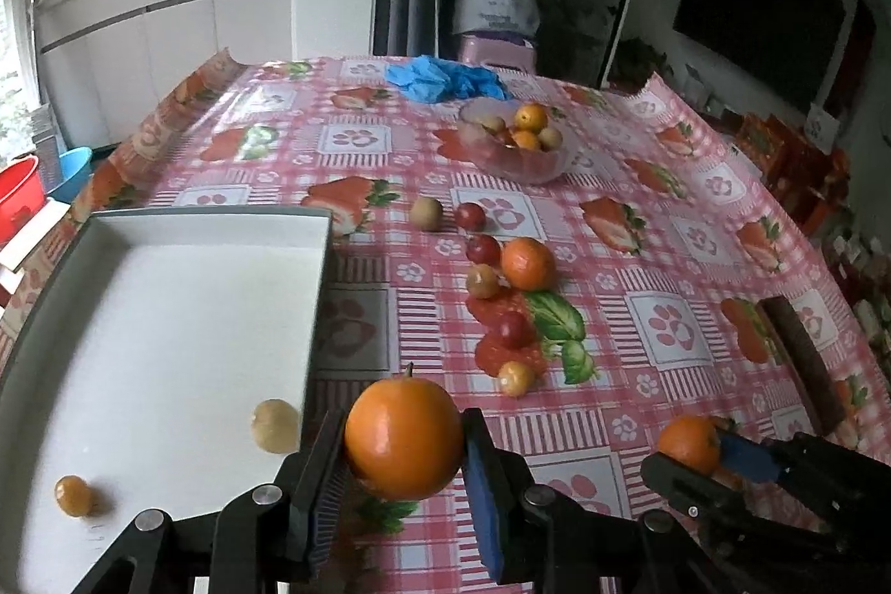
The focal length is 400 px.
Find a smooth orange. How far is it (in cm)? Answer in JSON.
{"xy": [402, 434], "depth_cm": 9.7}
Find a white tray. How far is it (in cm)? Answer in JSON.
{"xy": [168, 320], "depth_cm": 23.3}
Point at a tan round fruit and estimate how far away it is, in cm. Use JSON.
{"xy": [276, 422], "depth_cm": 18.0}
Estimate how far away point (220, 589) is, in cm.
4.9
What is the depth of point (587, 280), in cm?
29.1
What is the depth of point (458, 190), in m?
0.35
